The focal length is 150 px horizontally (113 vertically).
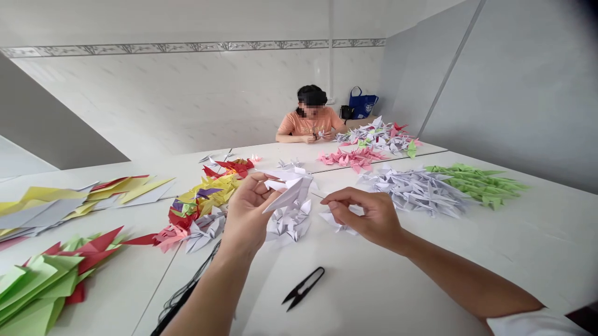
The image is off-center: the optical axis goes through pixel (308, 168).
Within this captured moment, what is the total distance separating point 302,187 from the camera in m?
0.183

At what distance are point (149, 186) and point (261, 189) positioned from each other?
2.771ft

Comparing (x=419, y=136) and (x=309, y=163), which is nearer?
(x=309, y=163)

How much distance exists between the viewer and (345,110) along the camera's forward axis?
2.063 meters

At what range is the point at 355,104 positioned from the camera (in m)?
2.013

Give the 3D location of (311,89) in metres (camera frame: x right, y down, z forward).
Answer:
(0.017, -0.685, 0.962)

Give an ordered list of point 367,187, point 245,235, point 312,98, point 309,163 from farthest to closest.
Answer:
1. point 312,98
2. point 309,163
3. point 367,187
4. point 245,235

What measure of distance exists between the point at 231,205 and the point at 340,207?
0.137 metres

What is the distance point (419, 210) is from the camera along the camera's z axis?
44.0 centimetres

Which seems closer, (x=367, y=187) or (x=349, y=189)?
(x=349, y=189)

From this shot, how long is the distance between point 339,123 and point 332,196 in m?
1.209

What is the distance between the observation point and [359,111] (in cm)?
199.7

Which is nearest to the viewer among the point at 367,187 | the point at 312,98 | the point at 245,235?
the point at 245,235

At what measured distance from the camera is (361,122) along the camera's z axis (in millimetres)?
2102

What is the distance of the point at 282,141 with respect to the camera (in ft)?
3.839

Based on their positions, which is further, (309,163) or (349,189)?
(309,163)

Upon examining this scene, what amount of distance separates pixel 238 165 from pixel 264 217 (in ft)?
2.110

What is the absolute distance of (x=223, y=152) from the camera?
3.383 feet

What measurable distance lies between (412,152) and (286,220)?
76.5 centimetres

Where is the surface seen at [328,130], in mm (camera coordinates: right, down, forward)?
(172, -437, 1281)

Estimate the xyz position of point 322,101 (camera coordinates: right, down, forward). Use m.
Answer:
(0.091, -0.592, 0.979)

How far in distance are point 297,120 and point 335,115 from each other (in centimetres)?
32.0

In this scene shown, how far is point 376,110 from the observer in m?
2.233
